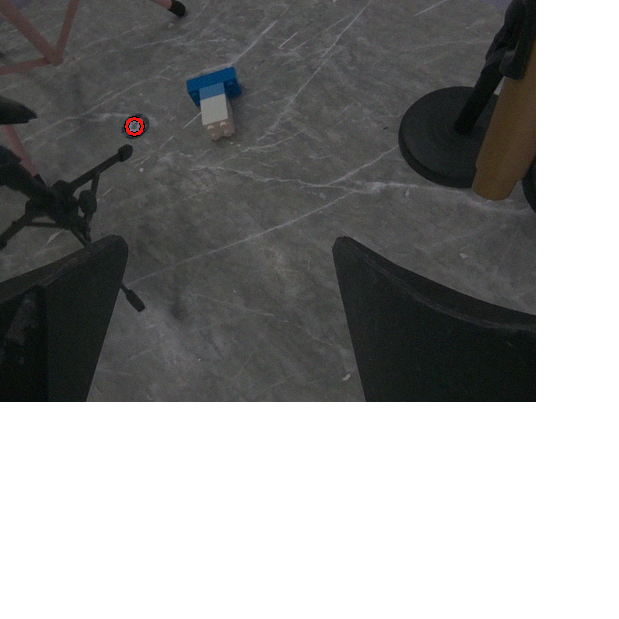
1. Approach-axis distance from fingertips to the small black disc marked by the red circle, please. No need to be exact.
316mm.
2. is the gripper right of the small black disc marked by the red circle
Yes.
